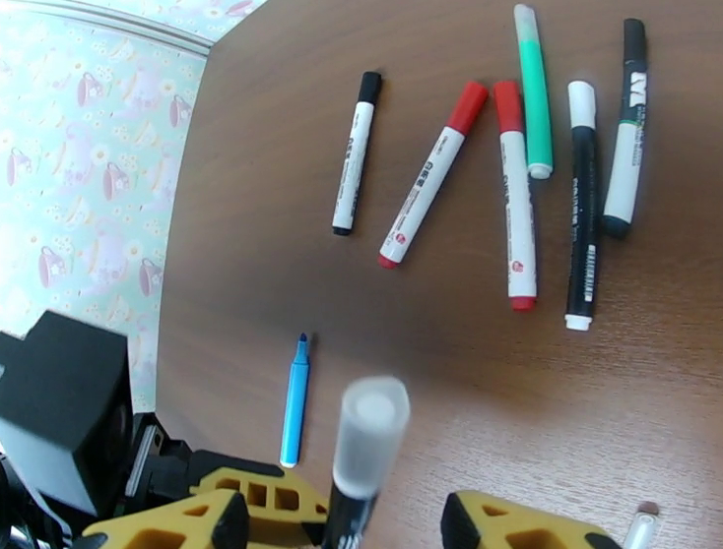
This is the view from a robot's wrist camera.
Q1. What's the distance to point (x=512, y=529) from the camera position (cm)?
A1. It's 6.6cm away.

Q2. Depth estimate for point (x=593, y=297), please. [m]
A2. 0.192m or so.

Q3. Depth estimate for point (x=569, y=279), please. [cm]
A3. I'd estimate 20.1cm.

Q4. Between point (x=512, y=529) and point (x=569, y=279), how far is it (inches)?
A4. ~6.5in

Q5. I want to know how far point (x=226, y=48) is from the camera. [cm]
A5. Point (x=226, y=48) sits about 60.2cm away.

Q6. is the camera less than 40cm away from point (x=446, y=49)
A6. Yes.

